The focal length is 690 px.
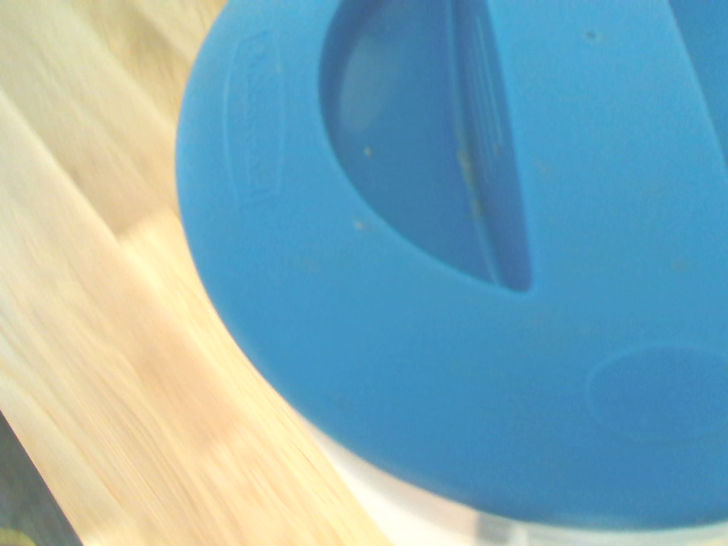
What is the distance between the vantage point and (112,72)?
0.65 metres

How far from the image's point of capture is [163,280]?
0.58m

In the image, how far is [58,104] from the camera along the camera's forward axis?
64.3 centimetres

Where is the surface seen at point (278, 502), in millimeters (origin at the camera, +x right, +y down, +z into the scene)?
(-64, 174, 515)

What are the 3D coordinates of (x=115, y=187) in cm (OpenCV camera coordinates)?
(-22.0, -7.1, 61.2)

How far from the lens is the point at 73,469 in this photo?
0.53 metres

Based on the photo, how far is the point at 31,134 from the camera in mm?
633

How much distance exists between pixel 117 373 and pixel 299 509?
18.1cm

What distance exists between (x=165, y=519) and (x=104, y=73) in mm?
406

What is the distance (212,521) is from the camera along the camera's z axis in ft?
1.69

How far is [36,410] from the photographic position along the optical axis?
54.9cm

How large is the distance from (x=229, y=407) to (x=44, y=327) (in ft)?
0.56

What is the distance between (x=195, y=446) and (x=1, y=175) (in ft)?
1.00

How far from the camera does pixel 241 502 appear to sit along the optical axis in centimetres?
51.7

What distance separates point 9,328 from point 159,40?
29.8 centimetres

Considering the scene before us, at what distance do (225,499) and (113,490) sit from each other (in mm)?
87

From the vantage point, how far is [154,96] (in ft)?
2.11

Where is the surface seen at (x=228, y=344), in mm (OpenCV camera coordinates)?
(-111, 62, 557)
